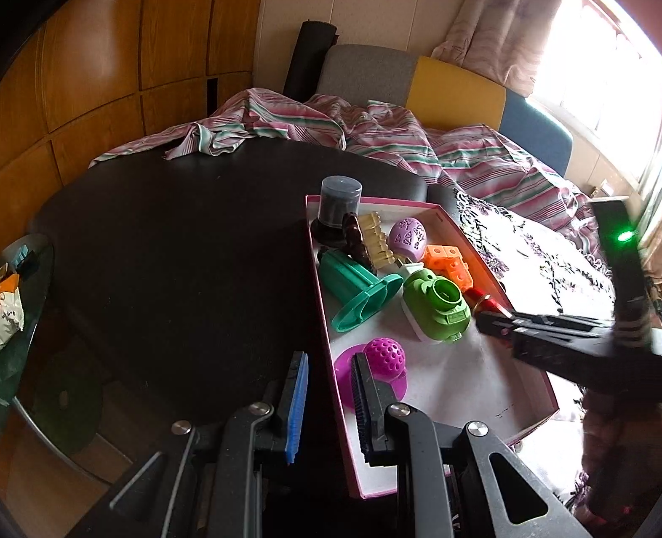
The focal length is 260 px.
[request] If I drew a straight line from the surface at (388, 168) to the surface at (370, 249), how long would it be?
[reply] Approx. 0.350 metres
[request] Camera-wise, the surface at (278, 100) or the surface at (445, 353), which is closer?
[reply] The surface at (445, 353)
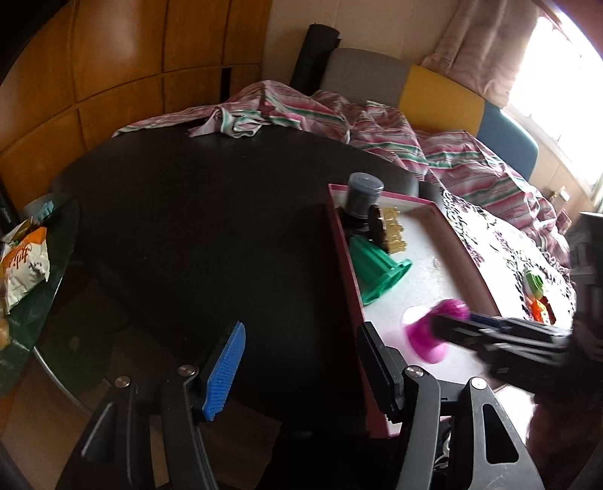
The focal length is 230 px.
[request] If I drew a straight line from the surface at (406, 205) to the surface at (265, 428), how long would it be?
[reply] Approx. 0.339 metres
[request] Camera-wise, the surface at (317, 323) or the surface at (265, 428), which is closer?
[reply] The surface at (265, 428)
